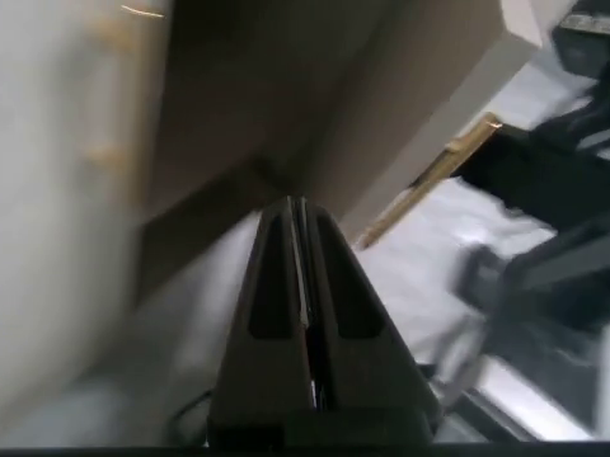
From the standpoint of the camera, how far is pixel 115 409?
0.705 meters

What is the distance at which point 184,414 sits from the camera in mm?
746

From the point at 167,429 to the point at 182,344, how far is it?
0.526 ft

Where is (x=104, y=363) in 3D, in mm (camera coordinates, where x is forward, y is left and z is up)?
(735, 374, -253)

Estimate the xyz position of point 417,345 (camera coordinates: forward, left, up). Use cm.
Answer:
(104.7, -27.5, -29.1)

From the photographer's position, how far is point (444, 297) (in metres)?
1.171

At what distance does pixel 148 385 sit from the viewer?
751mm

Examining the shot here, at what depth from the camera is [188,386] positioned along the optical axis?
30.74 inches

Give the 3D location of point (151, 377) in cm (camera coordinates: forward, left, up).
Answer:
(76.0, 29.2, -28.5)

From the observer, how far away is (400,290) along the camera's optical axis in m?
1.119

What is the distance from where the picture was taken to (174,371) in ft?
2.571

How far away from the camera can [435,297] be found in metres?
1.155

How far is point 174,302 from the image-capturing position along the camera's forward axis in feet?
2.813
